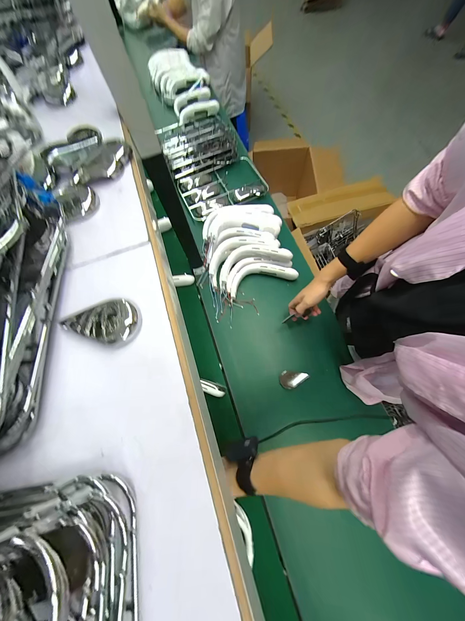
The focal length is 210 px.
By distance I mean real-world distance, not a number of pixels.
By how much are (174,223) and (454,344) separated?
55.1cm

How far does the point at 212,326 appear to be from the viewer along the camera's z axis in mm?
667

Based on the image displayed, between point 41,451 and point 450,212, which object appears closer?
point 41,451

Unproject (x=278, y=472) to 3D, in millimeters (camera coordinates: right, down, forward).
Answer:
(76, 269, 349)

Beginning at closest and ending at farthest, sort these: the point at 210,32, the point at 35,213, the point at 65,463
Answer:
the point at 65,463 → the point at 35,213 → the point at 210,32

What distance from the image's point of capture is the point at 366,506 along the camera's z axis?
0.745ft

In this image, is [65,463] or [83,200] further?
[83,200]

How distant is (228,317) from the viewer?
684 mm

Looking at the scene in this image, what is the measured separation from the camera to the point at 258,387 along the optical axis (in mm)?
608

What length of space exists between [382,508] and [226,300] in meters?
0.56

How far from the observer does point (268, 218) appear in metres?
0.71

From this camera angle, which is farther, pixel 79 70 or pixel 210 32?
pixel 210 32

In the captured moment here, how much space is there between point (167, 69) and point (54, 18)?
3.768 feet

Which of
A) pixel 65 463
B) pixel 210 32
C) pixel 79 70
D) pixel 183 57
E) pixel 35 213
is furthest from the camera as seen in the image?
pixel 210 32

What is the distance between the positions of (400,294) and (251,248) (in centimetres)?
45.0

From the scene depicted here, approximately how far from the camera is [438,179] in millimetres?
311

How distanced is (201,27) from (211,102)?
779 mm

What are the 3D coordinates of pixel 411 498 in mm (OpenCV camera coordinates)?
(163, 171, 191)

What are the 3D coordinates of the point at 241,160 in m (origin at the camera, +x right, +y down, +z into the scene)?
(0.042, -0.671, 0.939)

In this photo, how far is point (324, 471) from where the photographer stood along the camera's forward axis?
305 millimetres

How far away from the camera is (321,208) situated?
1277 mm

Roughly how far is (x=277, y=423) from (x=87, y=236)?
57.1 centimetres

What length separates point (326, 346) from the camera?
24.67 inches
